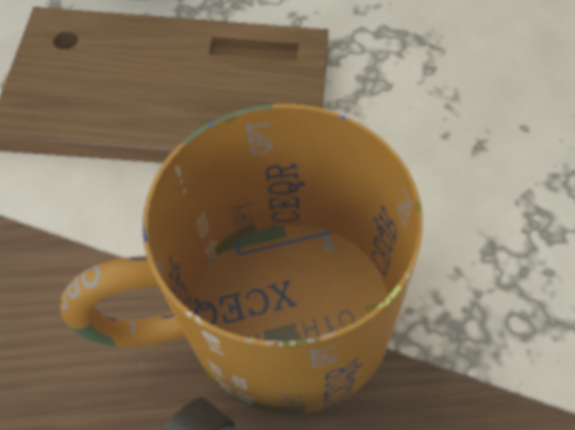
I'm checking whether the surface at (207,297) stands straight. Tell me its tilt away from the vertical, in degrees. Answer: ~90°
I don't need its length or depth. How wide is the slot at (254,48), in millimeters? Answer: ~11 millimetres
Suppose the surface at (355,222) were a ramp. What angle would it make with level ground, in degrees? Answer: ~89°
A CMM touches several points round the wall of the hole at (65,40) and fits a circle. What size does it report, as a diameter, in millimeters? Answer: ~11 millimetres
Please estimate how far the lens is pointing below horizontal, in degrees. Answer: ~59°
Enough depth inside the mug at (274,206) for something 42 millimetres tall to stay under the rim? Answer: yes
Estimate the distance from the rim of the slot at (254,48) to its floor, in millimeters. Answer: ~6 millimetres
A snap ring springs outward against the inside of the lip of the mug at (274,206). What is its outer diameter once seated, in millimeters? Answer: ~80 millimetres
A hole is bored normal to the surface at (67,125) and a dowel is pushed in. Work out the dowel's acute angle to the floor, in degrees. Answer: ~90°
